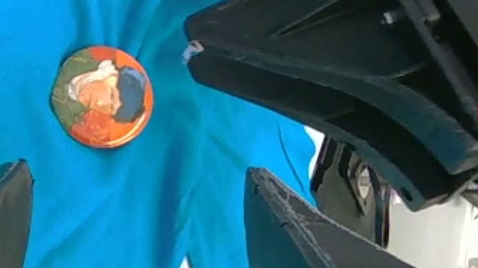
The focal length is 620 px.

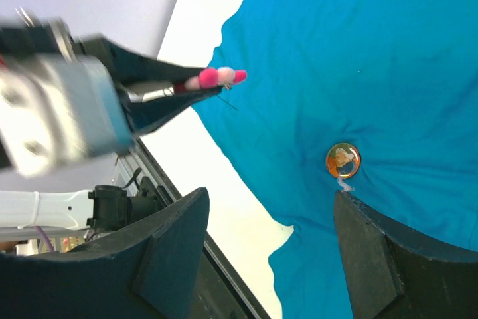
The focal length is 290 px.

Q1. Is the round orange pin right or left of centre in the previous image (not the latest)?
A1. left

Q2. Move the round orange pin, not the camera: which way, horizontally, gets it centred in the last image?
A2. left

